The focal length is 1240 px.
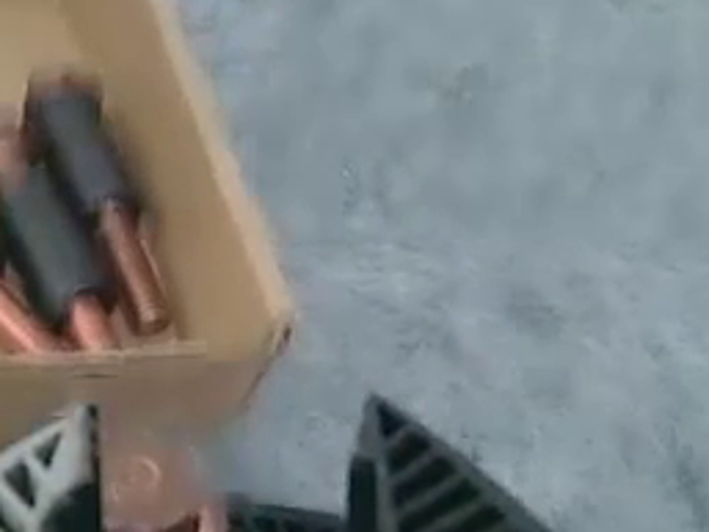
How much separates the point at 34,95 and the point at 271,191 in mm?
65

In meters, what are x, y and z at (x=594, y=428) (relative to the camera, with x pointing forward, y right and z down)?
(0.294, 0.055, 0.038)

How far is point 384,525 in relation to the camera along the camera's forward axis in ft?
0.34

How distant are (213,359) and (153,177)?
7.6cm

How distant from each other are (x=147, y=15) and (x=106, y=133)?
33mm

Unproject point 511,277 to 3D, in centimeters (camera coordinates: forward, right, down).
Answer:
(32.5, 4.0, 0.3)

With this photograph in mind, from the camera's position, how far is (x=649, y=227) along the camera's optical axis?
0.36 m

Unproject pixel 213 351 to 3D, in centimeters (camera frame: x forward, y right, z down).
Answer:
(23.6, -2.7, 1.6)

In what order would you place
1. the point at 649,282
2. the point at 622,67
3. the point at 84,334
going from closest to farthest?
1. the point at 84,334
2. the point at 649,282
3. the point at 622,67

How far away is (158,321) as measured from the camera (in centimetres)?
27.2

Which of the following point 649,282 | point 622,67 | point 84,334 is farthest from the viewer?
point 622,67

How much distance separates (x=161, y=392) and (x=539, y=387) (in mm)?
99

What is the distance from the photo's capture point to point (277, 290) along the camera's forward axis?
0.823ft

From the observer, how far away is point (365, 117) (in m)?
0.35

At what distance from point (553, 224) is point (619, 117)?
0.06 m

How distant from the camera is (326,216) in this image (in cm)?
32.0

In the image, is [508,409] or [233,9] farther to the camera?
[233,9]

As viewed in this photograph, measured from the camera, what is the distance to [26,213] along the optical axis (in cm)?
26.9

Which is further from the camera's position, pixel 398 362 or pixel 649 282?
pixel 649 282

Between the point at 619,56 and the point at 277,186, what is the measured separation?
0.15 metres

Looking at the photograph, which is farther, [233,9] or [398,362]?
[233,9]

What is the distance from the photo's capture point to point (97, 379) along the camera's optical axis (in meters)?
0.23

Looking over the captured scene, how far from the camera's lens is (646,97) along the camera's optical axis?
402 millimetres
